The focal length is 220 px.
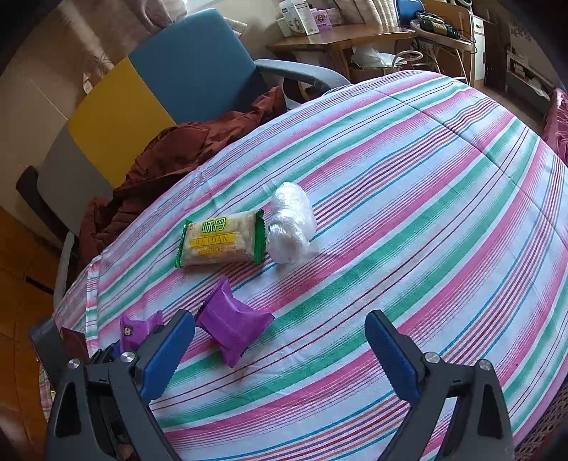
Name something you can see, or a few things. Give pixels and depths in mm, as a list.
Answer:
- cloth [409,220]: 174 mm
- wad [290,223]: 176 mm
- cracker pack [221,238]: 218 mm

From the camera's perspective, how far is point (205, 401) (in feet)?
0.529

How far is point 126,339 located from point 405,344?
261 mm

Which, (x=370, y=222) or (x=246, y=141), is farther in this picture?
(x=246, y=141)

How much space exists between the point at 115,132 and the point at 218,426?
93.4 cm

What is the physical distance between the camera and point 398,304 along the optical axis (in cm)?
14.8

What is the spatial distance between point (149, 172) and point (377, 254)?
468 millimetres

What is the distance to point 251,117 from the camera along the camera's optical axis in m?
0.409

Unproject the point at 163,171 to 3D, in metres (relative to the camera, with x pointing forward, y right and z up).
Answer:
(0.402, -0.248, 0.163)

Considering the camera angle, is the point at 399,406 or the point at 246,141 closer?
the point at 399,406

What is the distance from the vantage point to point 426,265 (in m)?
0.151

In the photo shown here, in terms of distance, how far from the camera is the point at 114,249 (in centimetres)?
33.7

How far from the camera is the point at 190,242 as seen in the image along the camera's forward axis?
234 mm

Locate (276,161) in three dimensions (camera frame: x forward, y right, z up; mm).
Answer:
(270, -3, 113)

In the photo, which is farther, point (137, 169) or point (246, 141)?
point (137, 169)

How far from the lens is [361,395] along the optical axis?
125mm

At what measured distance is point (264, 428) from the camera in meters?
0.134

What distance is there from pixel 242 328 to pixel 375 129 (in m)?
0.282
